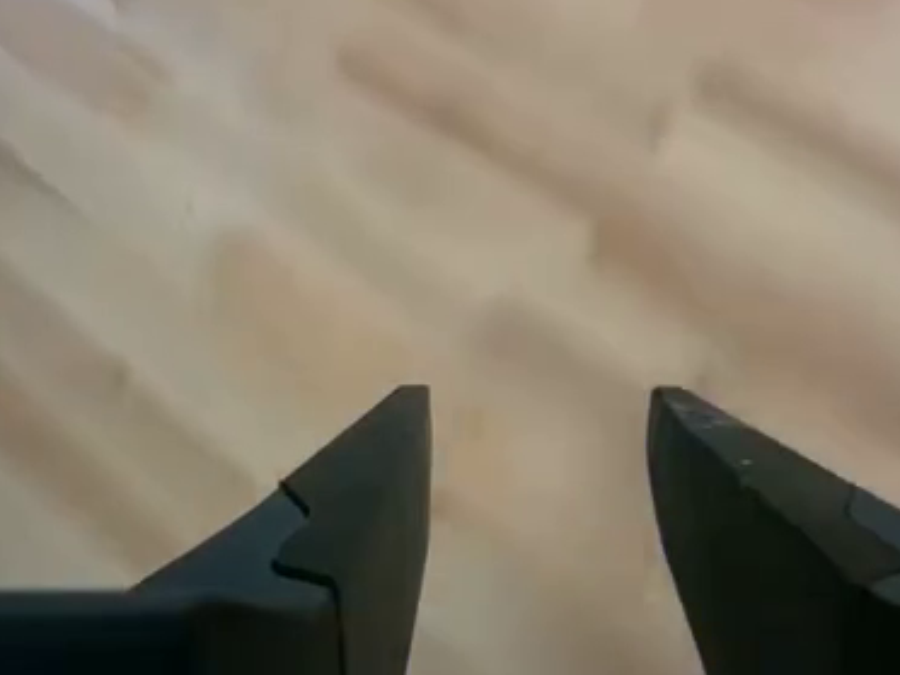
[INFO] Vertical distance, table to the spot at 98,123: 0 mm
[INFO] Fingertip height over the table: 219 mm
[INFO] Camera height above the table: 329 mm
